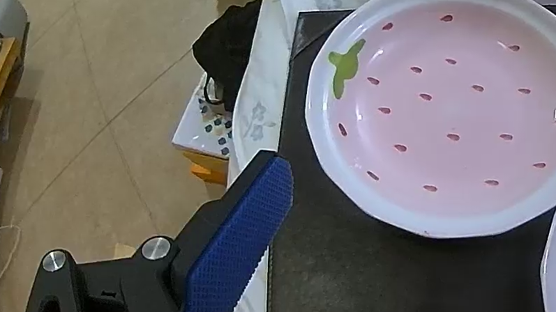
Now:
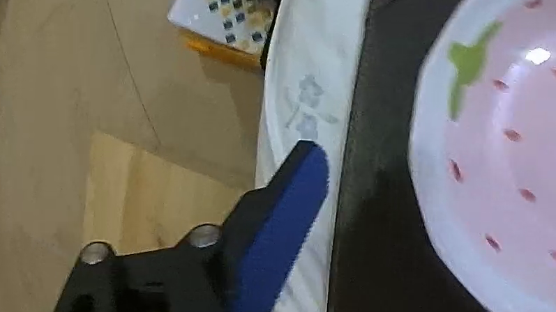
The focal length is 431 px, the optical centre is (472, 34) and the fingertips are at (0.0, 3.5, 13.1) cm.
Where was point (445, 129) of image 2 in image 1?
[332, 105]
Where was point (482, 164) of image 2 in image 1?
[362, 129]
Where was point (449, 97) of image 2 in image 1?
[332, 86]
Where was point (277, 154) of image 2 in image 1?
[240, 162]
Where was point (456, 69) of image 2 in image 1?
[335, 68]
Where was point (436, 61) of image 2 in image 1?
[320, 64]
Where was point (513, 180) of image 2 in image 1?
[388, 139]
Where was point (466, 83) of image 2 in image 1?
[345, 78]
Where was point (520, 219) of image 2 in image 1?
[395, 163]
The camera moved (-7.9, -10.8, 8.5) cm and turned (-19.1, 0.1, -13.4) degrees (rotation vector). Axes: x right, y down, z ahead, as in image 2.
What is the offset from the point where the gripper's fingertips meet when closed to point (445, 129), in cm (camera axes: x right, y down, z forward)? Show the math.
In image 1: (332, 105)
Lens distortion: small
With the camera's turn undone = (332, 105) rotated by (19.1, -0.1, 13.4) degrees = (333, -74)
Parallax in y = -74 - 129 = -203 px
Pixels from centre = -74 - 34 = -108 px
Depth = (focal length * move down - pixels from centre * move ahead) / parallax = (431 * (-10.8) - (-108) * 8.5) / (-203) = (-4654.8 - (-918)) / (-203) = -3736.8 / (-203) = 18.4 cm
Right of the camera = (x - centre x) * depth / focal length = (445 - 472) * 18.4 / 431 = -1.2 cm
Down from the camera = (y - centre y) * depth / focal length = (129 - 34) * 18.4 / 431 = 4.1 cm
From the fingertips = (right, down, depth) - fingertips = (-1.2, 4.1, 18.4) - (0.0, 3.5, 13.1) = (-1.2, 0.6, 5.3) cm
If I closed now, would that point be between the fingertips? no
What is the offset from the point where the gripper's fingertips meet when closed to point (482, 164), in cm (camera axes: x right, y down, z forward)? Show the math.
In image 1: (362, 129)
Lens distortion: small
With the camera's turn undone = (362, 129) rotated by (19.1, -0.1, 13.4) degrees = (360, -43)
Parallax in y = -43 - 164 = -207 px
Pixels from centre = -43 - 34 = -77 px
Depth = (focal length * move down - pixels from centre * move ahead) / parallax = (431 * (-10.8) - (-77) * 8.5) / (-207) = (-4654.8 - (-654.5)) / (-207) = -4000.3 / (-207) = 19.3 cm
Right of the camera ~ 0.4 cm
Down from the camera ~ 6.0 cm
From the fingertips = (right, down, depth) - fingertips = (0.4, 6.0, 19.3) - (0.0, 3.5, 13.1) = (0.4, 2.5, 6.2) cm
If I closed now, would that point be between the fingertips? no
